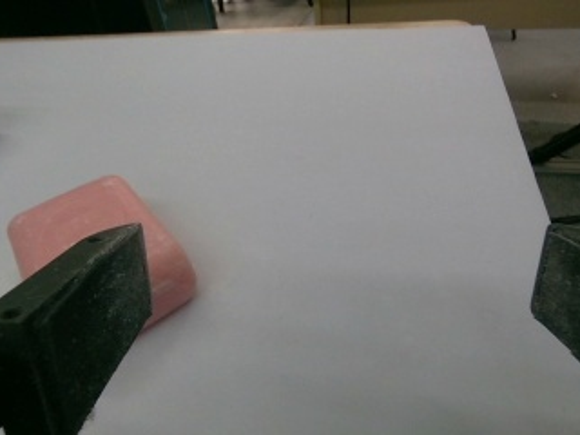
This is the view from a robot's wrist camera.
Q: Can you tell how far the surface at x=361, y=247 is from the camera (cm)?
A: 16.9cm
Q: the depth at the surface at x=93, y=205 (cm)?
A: 17.2cm
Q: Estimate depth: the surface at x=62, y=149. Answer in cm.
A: 28.2cm
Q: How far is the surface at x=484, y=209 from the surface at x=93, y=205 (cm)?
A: 17.3cm
